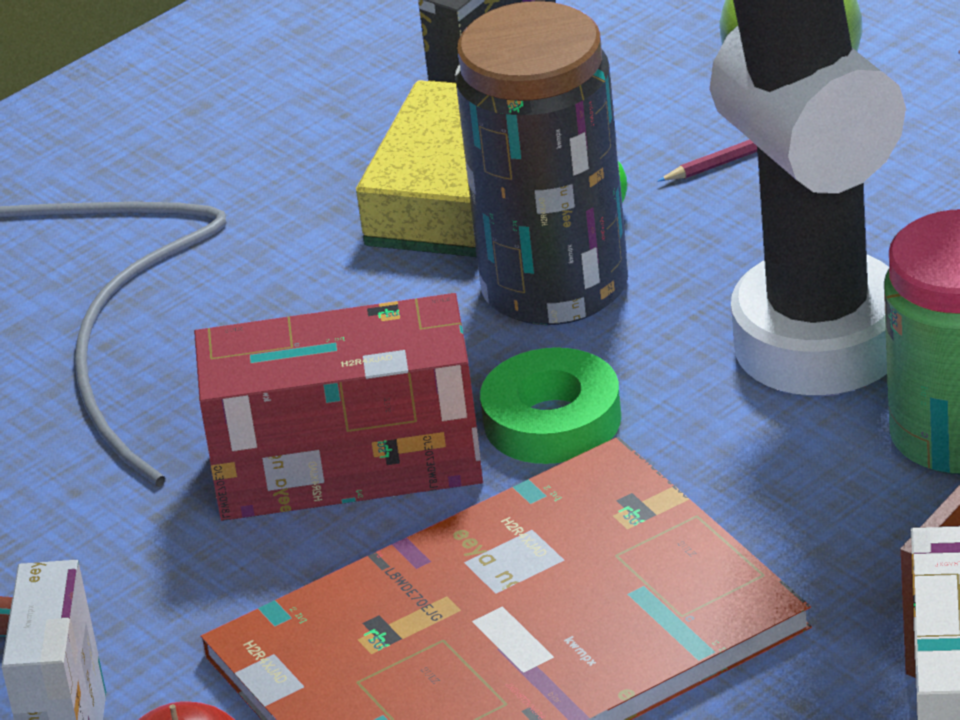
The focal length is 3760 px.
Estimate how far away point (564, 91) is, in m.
1.84
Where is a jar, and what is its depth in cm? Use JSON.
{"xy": [542, 162], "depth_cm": 185.4}
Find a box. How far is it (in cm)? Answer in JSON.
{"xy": [52, 646], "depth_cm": 163.7}
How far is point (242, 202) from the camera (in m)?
2.04
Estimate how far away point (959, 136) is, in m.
2.02
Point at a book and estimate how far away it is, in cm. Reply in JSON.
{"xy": [520, 610], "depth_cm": 172.9}
